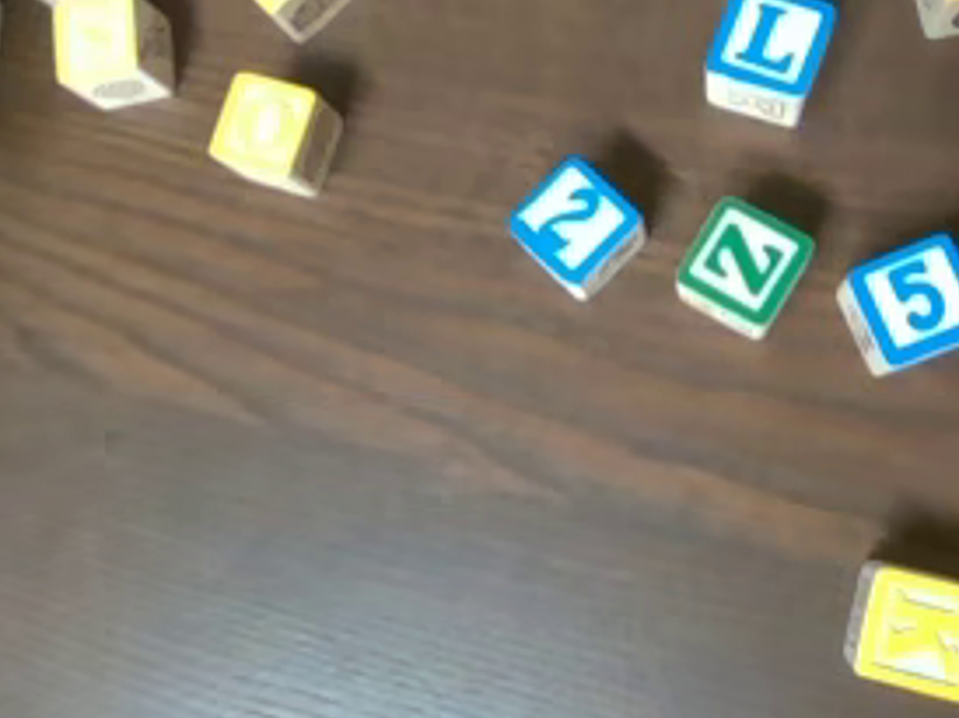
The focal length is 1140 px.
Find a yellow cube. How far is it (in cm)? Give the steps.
Location: (918, 614)
Edge pixels: (903, 686), (931, 574)
Size in pixels = √((931 − 903)² + (686 − 574)²) = 115 px
Actual size ≈ 3.1 cm
Depth = focal length × actual size ÷ size in pixels = 1140 × 3.1 ÷ 115 = 30.7 cm
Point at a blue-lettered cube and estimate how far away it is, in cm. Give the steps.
Location: (575, 225)
Edge pixels: (539, 188), (619, 267)
Size in pixels = √((619 − 539)² + (267 − 188)²) = 112 px
Actual size ≈ 3.4 cm
Depth = focal length × actual size ÷ size in pixels = 1140 × 3.4 ÷ 112 = 34.6 cm
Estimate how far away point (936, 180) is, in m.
0.34
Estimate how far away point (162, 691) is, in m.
0.39
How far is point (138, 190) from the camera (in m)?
0.41
